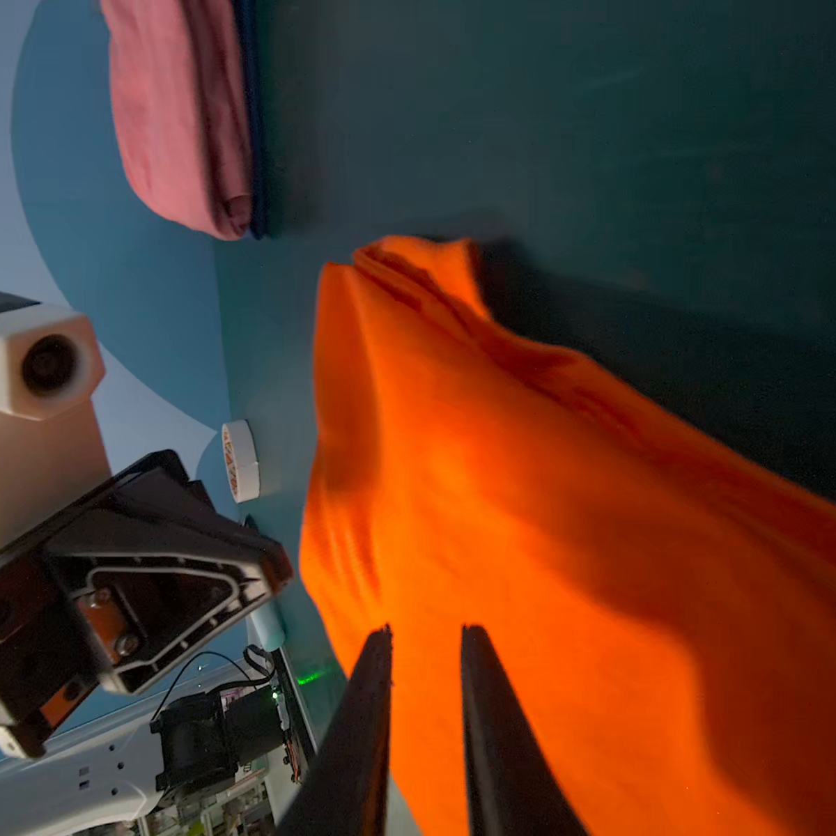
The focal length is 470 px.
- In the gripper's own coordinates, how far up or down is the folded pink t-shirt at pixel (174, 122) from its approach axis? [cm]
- Up: 9.7cm
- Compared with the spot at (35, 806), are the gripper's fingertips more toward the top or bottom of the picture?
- Top
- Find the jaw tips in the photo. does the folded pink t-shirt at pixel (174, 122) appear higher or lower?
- Higher
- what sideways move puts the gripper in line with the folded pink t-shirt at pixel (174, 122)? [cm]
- Left: 16.8cm
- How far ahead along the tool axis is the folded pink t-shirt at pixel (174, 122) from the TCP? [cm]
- 31.3cm
